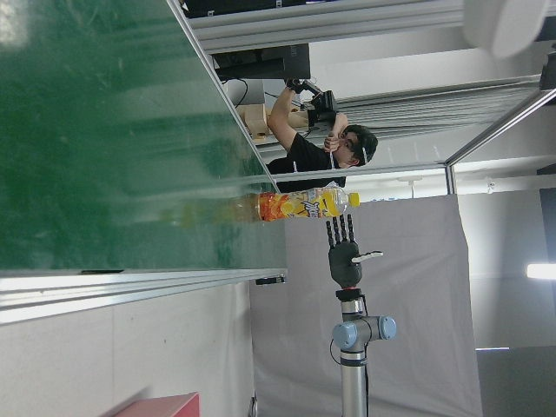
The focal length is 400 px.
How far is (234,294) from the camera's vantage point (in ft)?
4.774

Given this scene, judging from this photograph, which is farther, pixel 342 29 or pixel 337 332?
pixel 337 332

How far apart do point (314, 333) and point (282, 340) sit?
14.0cm

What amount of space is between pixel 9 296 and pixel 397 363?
169.8 cm

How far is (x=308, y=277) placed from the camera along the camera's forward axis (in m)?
1.713

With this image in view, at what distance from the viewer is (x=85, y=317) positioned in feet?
1.823

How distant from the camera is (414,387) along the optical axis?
5.292ft

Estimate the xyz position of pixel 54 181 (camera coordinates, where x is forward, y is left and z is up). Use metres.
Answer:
(0.187, 0.105, 0.013)

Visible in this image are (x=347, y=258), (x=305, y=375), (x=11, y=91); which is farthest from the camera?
(x=305, y=375)

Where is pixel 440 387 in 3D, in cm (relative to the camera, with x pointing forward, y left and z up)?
(160.3, -64.8, -72.1)

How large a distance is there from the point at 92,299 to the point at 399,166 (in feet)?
5.427

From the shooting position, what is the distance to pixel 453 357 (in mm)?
1617

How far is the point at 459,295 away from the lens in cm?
165.2

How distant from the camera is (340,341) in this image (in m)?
1.192

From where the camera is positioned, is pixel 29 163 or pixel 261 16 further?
pixel 261 16

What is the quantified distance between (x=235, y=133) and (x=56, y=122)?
0.480 m

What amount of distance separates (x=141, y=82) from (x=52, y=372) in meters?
0.387

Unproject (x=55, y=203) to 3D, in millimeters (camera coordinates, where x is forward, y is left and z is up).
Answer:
(187, 104, 2)

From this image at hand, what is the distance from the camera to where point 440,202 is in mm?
1713

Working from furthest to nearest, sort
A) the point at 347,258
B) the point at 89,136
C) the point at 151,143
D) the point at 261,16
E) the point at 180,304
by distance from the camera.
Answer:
the point at 347,258 → the point at 180,304 → the point at 261,16 → the point at 151,143 → the point at 89,136

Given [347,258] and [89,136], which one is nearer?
[89,136]

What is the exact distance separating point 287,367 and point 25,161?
1667 millimetres

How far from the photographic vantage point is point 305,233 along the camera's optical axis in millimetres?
1742
